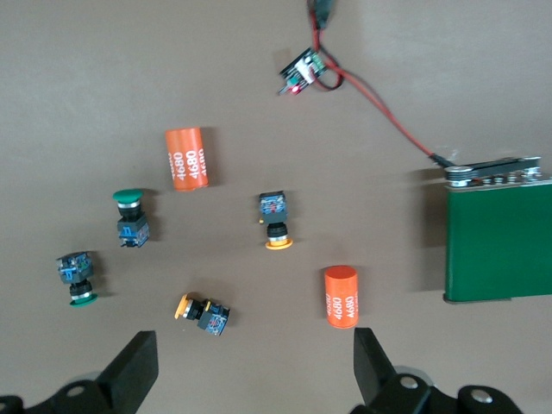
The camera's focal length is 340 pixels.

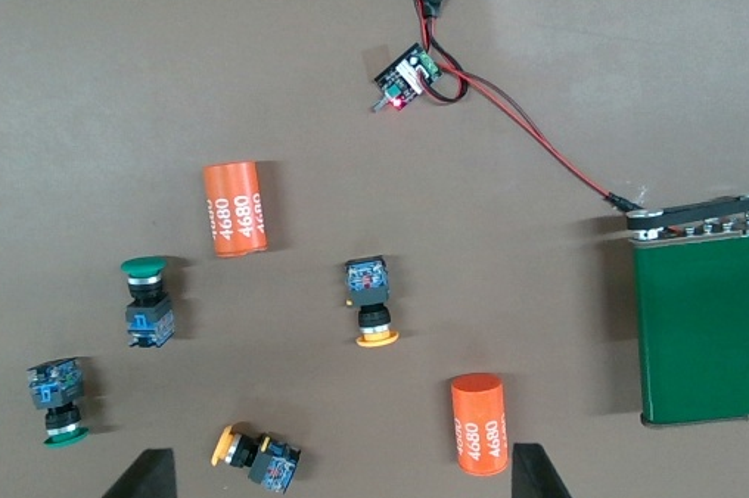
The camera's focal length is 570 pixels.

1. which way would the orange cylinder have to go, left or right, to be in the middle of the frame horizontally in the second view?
right
